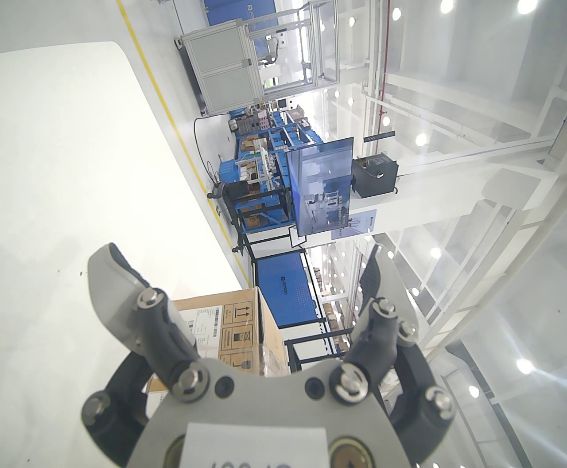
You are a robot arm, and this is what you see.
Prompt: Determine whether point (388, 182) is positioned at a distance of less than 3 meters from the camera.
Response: No

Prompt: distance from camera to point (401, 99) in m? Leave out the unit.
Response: 4.48

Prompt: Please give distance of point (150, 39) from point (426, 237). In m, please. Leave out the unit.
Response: 5.89

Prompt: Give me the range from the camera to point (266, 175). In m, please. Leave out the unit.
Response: 3.14

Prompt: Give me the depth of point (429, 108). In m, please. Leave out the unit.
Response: 4.13

